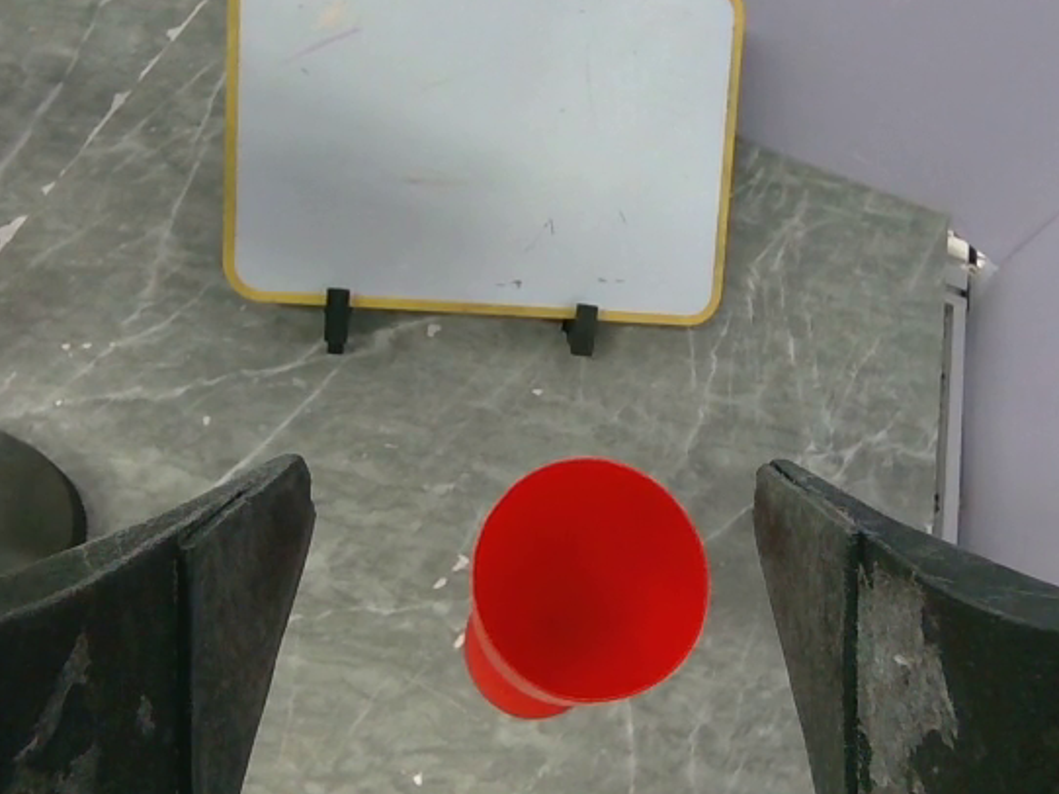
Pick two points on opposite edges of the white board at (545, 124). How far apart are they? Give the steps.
Real size ≈ 29.6 cm
Edge pixels: (229, 107), (731, 135)
Apparent size = √((731 - 229)² + (135 - 107)²) = 503 px
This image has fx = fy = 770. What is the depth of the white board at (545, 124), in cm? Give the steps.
Depth = focal length · real size / apparent size = 770 · 29.6 / 503 = 45.3 cm
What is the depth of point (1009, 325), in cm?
55.8
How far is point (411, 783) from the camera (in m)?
0.370
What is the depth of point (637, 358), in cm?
49.9
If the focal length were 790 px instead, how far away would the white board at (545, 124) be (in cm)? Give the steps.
Depth = focal length · real size / apparent size = 790 · 29.6 / 503 = 46.5 cm
